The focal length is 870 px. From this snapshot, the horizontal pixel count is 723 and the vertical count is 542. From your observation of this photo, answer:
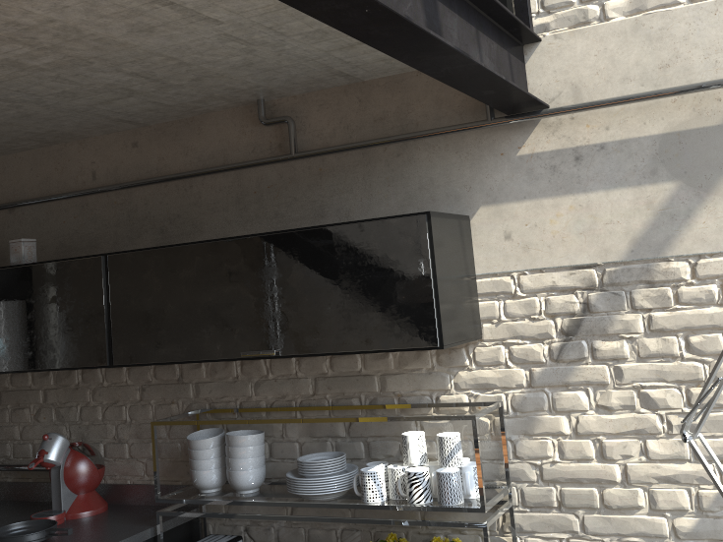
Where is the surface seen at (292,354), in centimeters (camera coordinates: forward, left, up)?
(288, 23, -27)

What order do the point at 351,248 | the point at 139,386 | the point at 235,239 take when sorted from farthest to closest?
the point at 139,386 > the point at 235,239 > the point at 351,248

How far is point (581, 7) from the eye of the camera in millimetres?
2825

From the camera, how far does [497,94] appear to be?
2595 mm

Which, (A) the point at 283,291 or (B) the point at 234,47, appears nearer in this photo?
(B) the point at 234,47

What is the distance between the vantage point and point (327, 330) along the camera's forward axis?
2.83 meters

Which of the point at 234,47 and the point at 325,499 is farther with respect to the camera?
the point at 325,499

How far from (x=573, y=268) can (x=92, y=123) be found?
197 cm

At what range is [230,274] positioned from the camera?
9.80 feet

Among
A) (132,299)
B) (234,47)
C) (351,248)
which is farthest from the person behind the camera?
(132,299)

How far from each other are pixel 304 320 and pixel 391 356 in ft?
1.43

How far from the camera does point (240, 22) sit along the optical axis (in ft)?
7.76

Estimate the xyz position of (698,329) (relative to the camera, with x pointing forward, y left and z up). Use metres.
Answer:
(2.70, -1.03, -0.17)

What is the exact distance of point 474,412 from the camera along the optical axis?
3.00 meters

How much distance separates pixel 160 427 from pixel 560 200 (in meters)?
1.86

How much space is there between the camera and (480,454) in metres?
2.71

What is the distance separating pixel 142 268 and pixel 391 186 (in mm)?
951

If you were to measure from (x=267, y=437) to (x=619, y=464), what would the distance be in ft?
4.22

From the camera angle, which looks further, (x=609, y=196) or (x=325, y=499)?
(x=325, y=499)

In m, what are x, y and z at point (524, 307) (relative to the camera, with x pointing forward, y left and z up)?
(2.93, -0.54, -0.12)

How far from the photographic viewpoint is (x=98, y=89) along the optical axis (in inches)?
116

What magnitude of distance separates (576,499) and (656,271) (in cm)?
77

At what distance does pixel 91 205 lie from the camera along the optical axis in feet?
12.3
